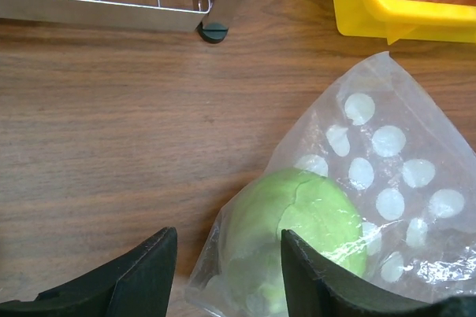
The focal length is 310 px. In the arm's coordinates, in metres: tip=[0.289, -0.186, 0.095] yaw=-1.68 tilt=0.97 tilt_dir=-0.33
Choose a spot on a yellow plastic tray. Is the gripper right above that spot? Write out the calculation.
Yellow plastic tray: at (390, 18)
Spot straight below the gripper: (197, 229)
Offset right in the image ≈ 0.129 m
Offset up in the image ≈ 0.157 m
Image right, in the arm's axes = (cos(yaw), sin(yaw)) = (cos(-1.68), sin(-1.68)) = (-0.109, -0.994)
Image up, in the arm's axes = (-sin(yaw), cos(yaw)) = (0.994, -0.109)
Move = offset right × image right + offset up × image up = 0.129 × (-0.109, -0.994) + 0.157 × (0.994, -0.109) = (0.142, -0.145) m
Target = tip + move = (0.289, -0.186) + (0.142, -0.145) = (0.431, -0.331) m
Distance to move = √(0.142² + (-0.145)²) = 0.203 m
Lined up (within 0.02 m)? 0.203 ≥ 0.02, so no
